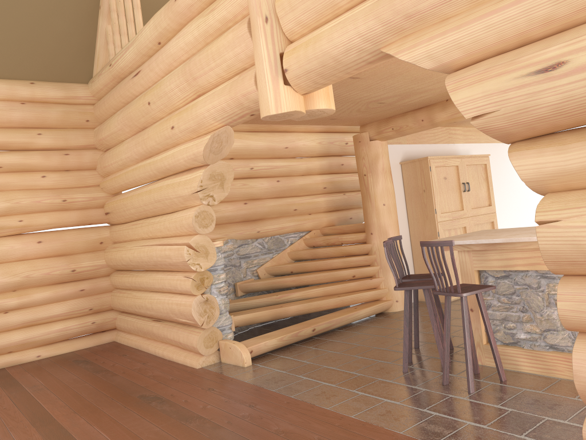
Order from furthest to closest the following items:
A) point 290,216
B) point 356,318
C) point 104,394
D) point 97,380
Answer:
point 290,216, point 356,318, point 97,380, point 104,394

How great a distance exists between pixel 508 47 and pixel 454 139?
7115 millimetres

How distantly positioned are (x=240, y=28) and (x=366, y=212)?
166 inches

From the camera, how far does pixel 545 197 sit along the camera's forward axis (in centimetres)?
280

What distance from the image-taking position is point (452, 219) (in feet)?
28.0

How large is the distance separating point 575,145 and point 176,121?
14.8 ft

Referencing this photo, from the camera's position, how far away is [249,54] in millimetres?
4846

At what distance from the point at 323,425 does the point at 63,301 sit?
5769mm

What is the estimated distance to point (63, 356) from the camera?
7927 millimetres

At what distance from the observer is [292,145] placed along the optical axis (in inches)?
345

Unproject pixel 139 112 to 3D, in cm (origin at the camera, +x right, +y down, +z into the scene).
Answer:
(-209, -147, 694)

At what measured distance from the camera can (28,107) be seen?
26.2 feet

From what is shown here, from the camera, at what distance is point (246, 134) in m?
8.31

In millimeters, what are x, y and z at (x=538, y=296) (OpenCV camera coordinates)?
(2205, 685, 4553)

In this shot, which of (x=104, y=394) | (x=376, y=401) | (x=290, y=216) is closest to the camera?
(x=376, y=401)

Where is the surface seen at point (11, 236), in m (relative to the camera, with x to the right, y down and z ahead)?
(-4.41, 0.26, 7.95)

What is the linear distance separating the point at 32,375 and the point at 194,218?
3.28 m

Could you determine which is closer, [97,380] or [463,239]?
[463,239]

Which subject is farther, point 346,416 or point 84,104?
point 84,104

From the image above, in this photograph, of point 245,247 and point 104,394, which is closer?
point 104,394

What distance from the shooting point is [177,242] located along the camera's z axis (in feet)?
21.2

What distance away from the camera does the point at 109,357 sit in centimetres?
744

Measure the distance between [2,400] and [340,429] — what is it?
4.29 meters
